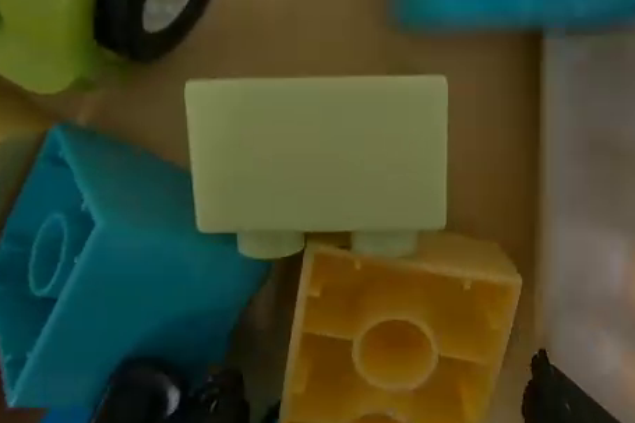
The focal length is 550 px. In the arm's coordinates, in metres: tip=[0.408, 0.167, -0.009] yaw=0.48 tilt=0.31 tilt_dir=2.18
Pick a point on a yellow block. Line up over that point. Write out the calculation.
Yellow block: pixel (385, 384)
Where the gripper would land: (379, 398)
Offset right in the image: about 0.001 m
Offset up in the image: about 0.009 m
Image right, in the arm's axes = (cos(yaw), sin(yaw)) = (cos(0.48), sin(0.48)) = (0.887, 0.462)
Image up, in the arm's axes = (-sin(yaw), cos(yaw)) = (-0.462, 0.887)
Move = offset right * image right + offset up * image up = 0.001 * (0.887, 0.462) + 0.009 * (-0.462, 0.887) = (-0.003, 0.008) m
New position = tip + move = (0.408, 0.167) + (-0.003, 0.008) = (0.405, 0.175) m
Distance to move = sqrt((-0.003)^2 + 0.008^2) = 0.009 m
Lined up already (within 0.02 m)? 0.009 < 0.02, so yes
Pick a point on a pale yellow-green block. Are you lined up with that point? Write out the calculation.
Pale yellow-green block: pixel (317, 155)
Where the gripper would land: (379, 398)
Offset right in the image: about -0.006 m
Offset up in the image: about 0.044 m
Image right, in the arm's axes = (cos(yaw), sin(yaw)) = (cos(0.48), sin(0.48)) = (0.887, 0.462)
Image up, in the arm's axes = (-sin(yaw), cos(yaw)) = (-0.462, 0.887)
Move = offset right * image right + offset up * image up = -0.006 * (0.887, 0.462) + 0.044 * (-0.462, 0.887) = (-0.026, 0.036) m
New position = tip + move = (0.408, 0.167) + (-0.026, 0.036) = (0.382, 0.203) m
Distance to move = sqrt((-0.026)^2 + 0.036^2) = 0.044 m
Lined up (within 0.02 m)? 0.044 >= 0.02, so no
